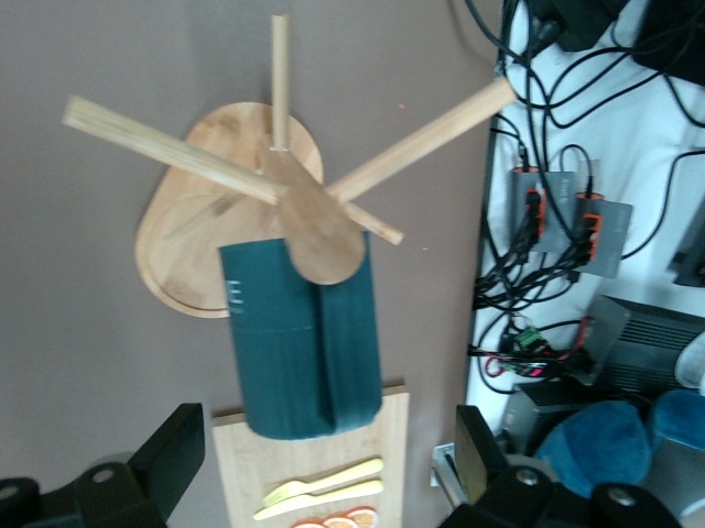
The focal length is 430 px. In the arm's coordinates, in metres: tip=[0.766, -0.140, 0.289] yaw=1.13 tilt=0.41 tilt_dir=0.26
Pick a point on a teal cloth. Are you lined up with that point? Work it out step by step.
Teal cloth: at (300, 336)
Where the gripper would land: (317, 392)
Offset right in the image ≈ -0.004 m
Offset up in the image ≈ 0.022 m
Image right, in the arm's axes = (cos(yaw), sin(yaw)) = (cos(1.13), sin(1.13)) = (0.427, 0.904)
Image up, in the arm's axes = (-sin(yaw), cos(yaw)) = (-0.904, 0.427)
Move = offset right × image right + offset up × image up = -0.004 × (0.427, 0.904) + 0.022 × (-0.904, 0.427) = (-0.022, 0.006) m
Target = tip + move = (0.766, -0.140) + (-0.022, 0.006) = (0.744, -0.134) m
Length of the move = √((-0.022)² + 0.006²) = 0.023 m
Lined up (within 0.02 m)? 0.023 ≥ 0.02, so no
